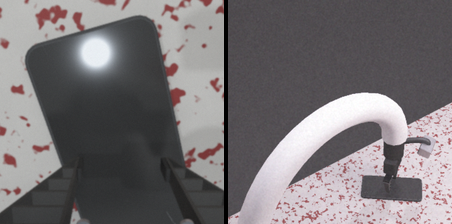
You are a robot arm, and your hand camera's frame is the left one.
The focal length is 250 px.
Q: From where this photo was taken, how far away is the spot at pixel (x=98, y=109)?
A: approximately 0.144m
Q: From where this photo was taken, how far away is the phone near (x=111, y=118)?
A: approximately 0.146m
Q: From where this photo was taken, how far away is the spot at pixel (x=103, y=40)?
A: approximately 0.133m
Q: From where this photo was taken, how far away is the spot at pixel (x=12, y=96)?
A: approximately 0.146m
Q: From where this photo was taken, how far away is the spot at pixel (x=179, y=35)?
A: approximately 0.143m
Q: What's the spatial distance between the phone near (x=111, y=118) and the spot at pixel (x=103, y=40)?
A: approximately 0.045m
